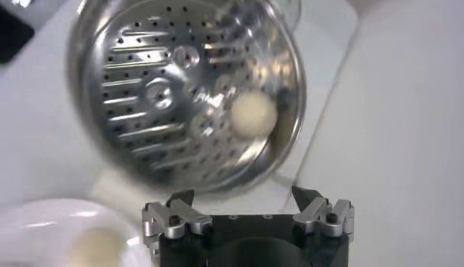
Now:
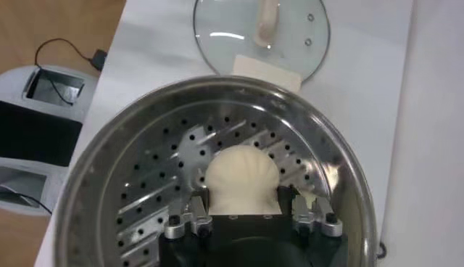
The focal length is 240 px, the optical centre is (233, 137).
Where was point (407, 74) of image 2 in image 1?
[341, 71]
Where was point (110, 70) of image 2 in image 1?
out of view
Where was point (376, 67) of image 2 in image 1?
[323, 57]
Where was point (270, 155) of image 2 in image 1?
[242, 63]
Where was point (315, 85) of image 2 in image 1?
hidden
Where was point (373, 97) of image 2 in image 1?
[315, 78]
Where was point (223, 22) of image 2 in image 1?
out of view
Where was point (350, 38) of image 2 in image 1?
[311, 29]
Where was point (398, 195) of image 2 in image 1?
[313, 152]
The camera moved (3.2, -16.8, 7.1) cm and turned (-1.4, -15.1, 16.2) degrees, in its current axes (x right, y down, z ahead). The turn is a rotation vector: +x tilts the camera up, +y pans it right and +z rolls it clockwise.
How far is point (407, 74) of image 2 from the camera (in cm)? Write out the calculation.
Match in image 1: (341, 71)
Lens distortion: small
Without the rotation = (341, 71) rotated by (1.4, 15.1, -16.2) degrees = (400, 11)
Parallax in y = 11 - 74 = -63 px
Pixels from centre = 11 - 137 = -126 px
Depth = (focal length * move down - pixels from centre * move ahead) / parallax = (240 * (-16.8) - (-126) * 7.1) / (-63) = (-4032 - (-894.6)) / (-63) = -3137.4 / (-63) = 49.8 cm
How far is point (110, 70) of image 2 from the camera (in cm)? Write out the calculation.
Match in image 1: out of view, so can't triangulate
Depth by eye: about 45.9 cm
